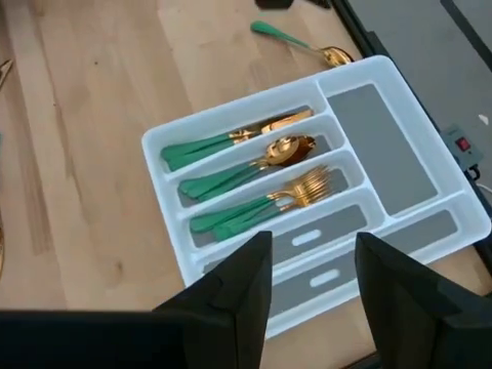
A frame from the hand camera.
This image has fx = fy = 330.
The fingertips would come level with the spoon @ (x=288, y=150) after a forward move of 35.4 cm.
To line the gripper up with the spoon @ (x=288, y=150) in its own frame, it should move 0.5 cm left and 5.9 cm down.
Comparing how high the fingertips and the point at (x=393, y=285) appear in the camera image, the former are higher.
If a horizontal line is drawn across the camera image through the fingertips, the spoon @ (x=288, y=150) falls above it.
